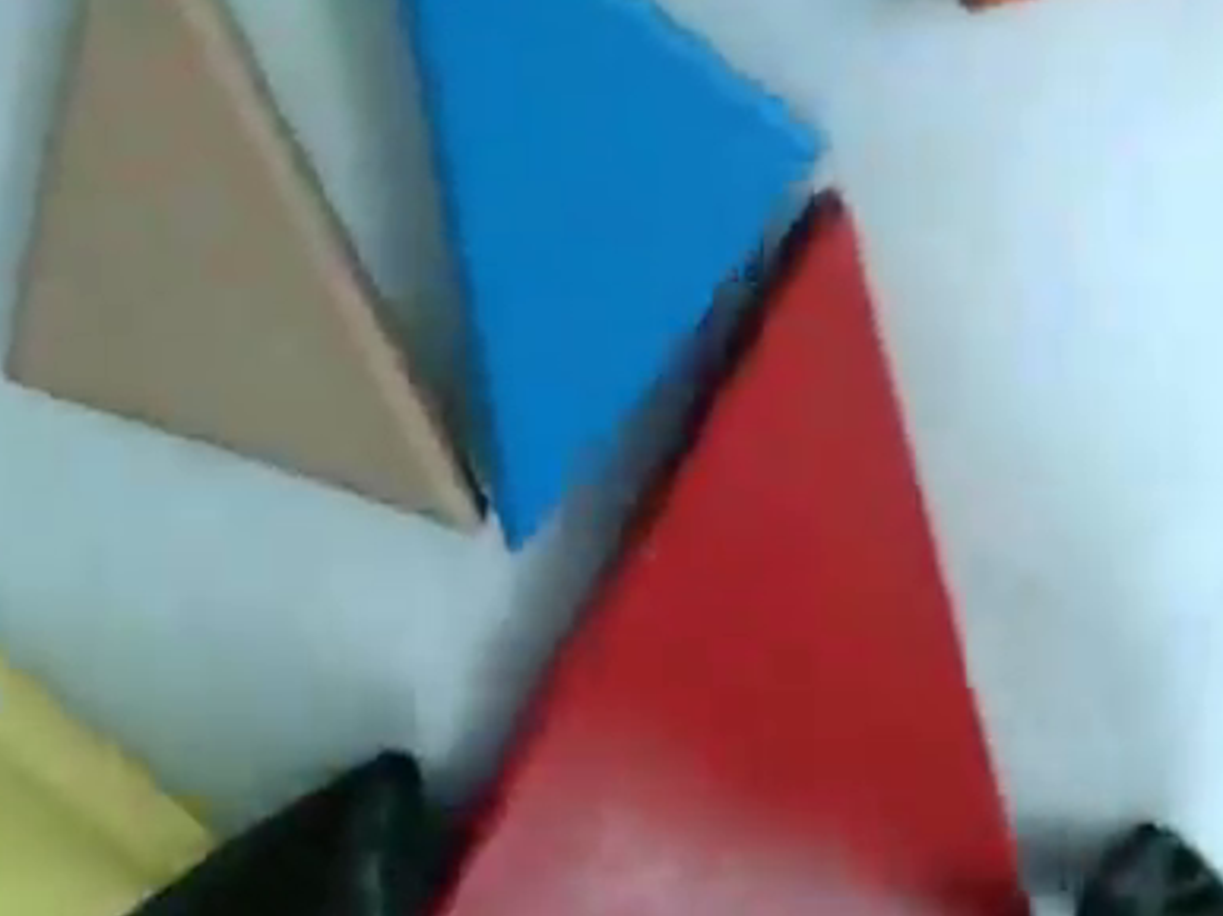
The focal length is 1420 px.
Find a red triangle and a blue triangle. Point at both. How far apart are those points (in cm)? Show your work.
Red triangle: at (736, 895), depth ≈ 11.7 cm
Blue triangle: at (619, 172), depth ≈ 8.8 cm
Gap across the image ≈ 5.2 cm
Depth gap = 11.7 - 8.8 = 2.9 cm
Total distance = √(gap across the image² + depth gap²) = √(5.2² + 2.9²) = 6.0 cm
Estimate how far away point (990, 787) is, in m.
0.110
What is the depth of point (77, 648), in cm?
11.8
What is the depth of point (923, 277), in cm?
9.6
